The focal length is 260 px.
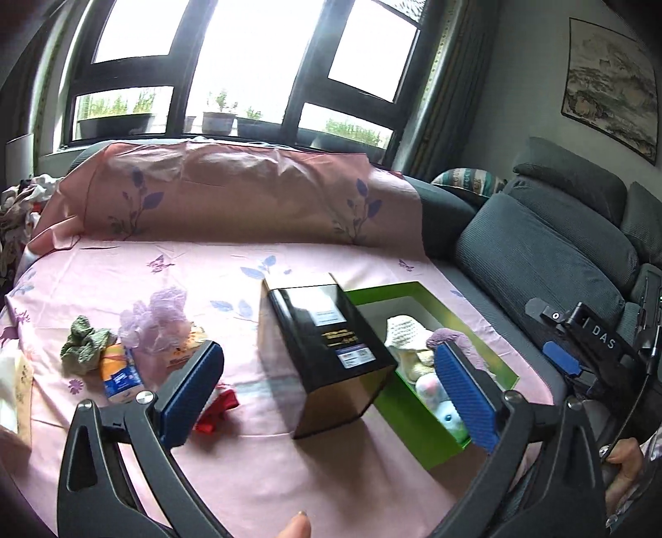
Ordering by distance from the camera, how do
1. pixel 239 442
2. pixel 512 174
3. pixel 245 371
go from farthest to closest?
1. pixel 512 174
2. pixel 245 371
3. pixel 239 442

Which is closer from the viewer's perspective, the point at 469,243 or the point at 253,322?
the point at 253,322

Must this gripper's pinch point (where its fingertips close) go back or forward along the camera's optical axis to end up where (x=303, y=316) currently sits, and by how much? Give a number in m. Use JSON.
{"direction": "forward", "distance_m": 0.104}

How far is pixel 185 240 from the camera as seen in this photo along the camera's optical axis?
19.46 inches

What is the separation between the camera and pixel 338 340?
8.57 inches

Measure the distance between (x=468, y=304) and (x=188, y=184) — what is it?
30.60 inches

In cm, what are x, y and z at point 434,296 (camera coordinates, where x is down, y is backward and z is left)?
(4.7, -43.5, -18.7)

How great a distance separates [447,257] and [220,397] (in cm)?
87.2

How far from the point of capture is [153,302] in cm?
26.6

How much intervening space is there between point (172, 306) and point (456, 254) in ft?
2.860

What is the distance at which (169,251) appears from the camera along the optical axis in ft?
1.452

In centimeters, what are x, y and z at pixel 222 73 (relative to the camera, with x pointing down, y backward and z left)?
(-95.3, -86.2, 52.7)

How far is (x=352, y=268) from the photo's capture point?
57.4 cm

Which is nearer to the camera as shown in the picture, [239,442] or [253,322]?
[239,442]

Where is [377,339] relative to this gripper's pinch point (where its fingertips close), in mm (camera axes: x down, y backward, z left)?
(30, -100, -44)

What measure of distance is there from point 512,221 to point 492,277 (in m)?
0.228

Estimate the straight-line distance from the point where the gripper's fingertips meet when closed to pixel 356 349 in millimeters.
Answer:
91

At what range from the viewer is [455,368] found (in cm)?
8.9

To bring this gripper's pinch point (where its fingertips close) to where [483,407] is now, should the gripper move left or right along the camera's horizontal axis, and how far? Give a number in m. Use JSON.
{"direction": "right", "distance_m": 0.052}

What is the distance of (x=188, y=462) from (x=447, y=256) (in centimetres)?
94.2

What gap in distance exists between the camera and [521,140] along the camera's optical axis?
35.52 inches

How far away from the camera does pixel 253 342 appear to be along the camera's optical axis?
0.337 m

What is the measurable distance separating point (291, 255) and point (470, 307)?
1.600 ft

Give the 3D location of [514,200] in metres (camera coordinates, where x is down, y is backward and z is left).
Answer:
(-0.270, -0.756, -0.694)

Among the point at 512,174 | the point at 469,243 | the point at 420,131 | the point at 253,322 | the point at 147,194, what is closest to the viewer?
the point at 253,322

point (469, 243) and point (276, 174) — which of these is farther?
point (469, 243)

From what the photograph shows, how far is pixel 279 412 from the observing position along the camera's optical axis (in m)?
0.258
